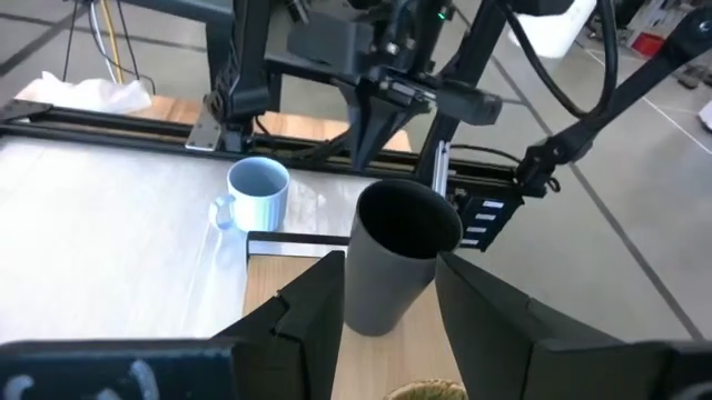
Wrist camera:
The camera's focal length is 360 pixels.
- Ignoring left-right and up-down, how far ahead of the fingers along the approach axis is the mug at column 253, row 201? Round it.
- I'd say 37 cm.
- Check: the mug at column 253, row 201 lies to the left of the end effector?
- yep
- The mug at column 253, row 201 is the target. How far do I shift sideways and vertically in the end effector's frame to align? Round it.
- The gripper should go 16 cm to the left and 11 cm down.
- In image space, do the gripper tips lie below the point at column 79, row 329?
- Nope.
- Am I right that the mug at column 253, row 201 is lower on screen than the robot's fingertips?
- Nope.
